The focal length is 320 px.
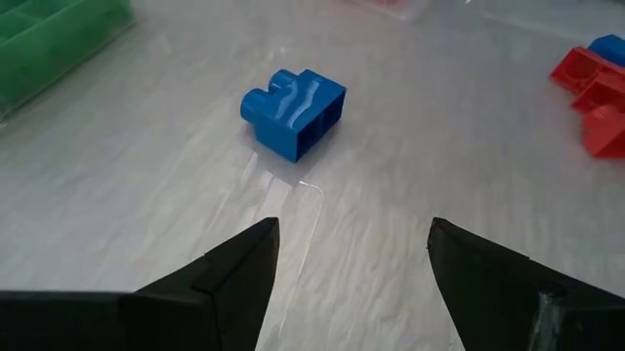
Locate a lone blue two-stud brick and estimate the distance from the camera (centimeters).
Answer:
(294, 109), 21.5 centimeters

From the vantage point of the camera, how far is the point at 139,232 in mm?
184

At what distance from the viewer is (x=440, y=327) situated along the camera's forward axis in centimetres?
17.0

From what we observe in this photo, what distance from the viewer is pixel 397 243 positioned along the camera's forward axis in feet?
0.647

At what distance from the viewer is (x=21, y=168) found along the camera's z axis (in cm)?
20.2

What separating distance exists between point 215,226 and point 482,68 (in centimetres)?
30.6

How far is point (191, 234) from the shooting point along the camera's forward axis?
0.613 feet

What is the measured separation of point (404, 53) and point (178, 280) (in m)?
0.327

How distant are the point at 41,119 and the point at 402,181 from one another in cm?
26.6

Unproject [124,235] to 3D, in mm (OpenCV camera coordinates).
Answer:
(-111, 33, 182)

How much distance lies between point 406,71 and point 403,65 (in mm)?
10

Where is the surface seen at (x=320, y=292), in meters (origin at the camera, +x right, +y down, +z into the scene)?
(0.003, 0.063, 0.174)

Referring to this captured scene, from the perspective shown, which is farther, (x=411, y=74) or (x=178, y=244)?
(x=411, y=74)

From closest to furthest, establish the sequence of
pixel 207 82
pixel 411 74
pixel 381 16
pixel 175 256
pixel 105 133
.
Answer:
1. pixel 175 256
2. pixel 105 133
3. pixel 207 82
4. pixel 411 74
5. pixel 381 16

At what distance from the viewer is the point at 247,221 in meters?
0.196

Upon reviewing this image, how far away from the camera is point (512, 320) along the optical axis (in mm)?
64

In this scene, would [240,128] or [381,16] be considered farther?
[381,16]

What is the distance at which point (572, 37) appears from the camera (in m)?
0.386
